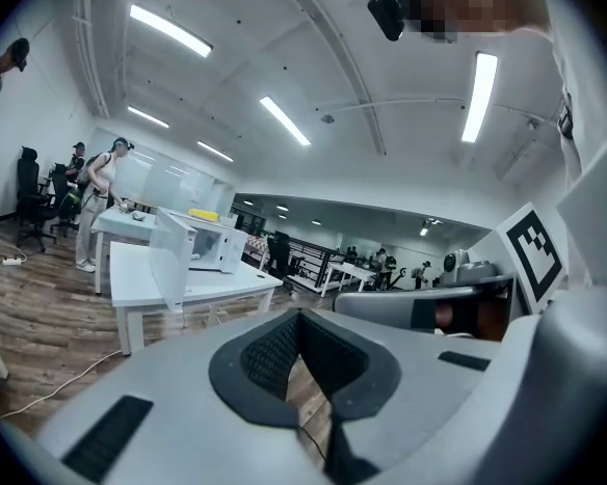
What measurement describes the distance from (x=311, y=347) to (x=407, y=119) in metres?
3.354

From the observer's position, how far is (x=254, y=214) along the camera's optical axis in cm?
579.1

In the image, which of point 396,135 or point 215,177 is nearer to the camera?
point 396,135

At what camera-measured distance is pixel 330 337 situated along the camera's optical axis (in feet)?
0.270

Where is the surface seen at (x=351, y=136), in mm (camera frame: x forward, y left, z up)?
(2988, -1091, 2343)

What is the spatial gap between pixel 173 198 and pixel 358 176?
5.571m

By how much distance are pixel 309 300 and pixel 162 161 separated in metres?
5.800

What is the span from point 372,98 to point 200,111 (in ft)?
14.949

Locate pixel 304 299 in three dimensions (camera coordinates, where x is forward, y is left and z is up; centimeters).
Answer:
(290.1, -1.3, -108.8)

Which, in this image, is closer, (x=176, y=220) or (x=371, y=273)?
(x=176, y=220)

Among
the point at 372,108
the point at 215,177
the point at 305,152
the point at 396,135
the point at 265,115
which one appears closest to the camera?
the point at 372,108

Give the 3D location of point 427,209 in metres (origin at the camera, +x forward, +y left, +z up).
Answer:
(2.475, -2.330, 0.595)

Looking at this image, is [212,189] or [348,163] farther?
[212,189]

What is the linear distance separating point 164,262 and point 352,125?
3.614 m

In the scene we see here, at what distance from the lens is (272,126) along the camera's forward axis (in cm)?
347.7

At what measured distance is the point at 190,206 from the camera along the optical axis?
4668mm

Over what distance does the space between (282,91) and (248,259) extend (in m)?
4.526

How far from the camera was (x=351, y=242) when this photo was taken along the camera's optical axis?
577.0 centimetres

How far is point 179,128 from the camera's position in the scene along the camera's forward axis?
3.493 metres

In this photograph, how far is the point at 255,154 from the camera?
520.1 centimetres

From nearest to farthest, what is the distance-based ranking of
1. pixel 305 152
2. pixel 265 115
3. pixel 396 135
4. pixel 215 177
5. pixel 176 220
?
1. pixel 176 220
2. pixel 396 135
3. pixel 265 115
4. pixel 305 152
5. pixel 215 177

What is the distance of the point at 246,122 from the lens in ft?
11.427

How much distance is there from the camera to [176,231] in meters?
0.375
